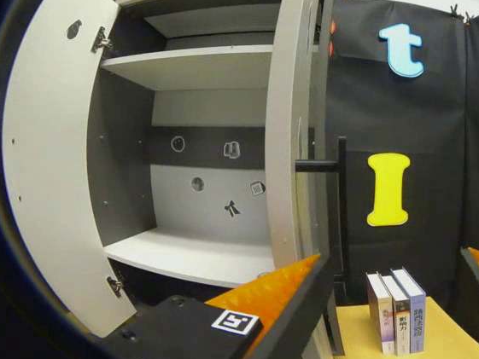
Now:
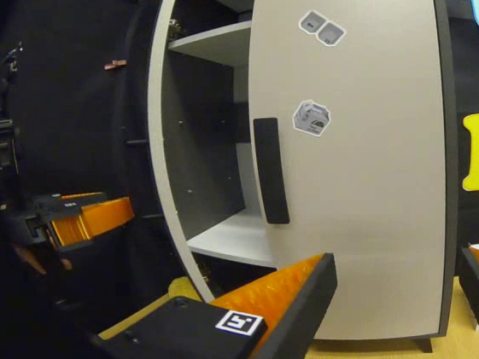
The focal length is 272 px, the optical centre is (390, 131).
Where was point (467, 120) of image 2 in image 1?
[372, 160]
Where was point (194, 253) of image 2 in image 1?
[113, 261]
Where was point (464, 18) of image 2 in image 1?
[377, 60]
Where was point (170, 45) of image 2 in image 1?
[102, 63]
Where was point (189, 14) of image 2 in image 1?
[123, 35]
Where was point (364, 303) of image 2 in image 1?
hidden
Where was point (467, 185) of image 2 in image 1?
[371, 221]
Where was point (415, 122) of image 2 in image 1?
hidden
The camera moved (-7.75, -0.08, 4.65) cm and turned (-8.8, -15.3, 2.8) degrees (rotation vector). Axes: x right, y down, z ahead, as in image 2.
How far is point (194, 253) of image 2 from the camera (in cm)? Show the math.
Same point in image 1: (113, 261)
Lens distortion: too large to triangulate
Estimated depth: about 37.8 cm
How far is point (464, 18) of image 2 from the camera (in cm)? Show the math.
Same point in image 1: (377, 60)
Lens distortion: too large to triangulate
Estimated depth: about 94.3 cm
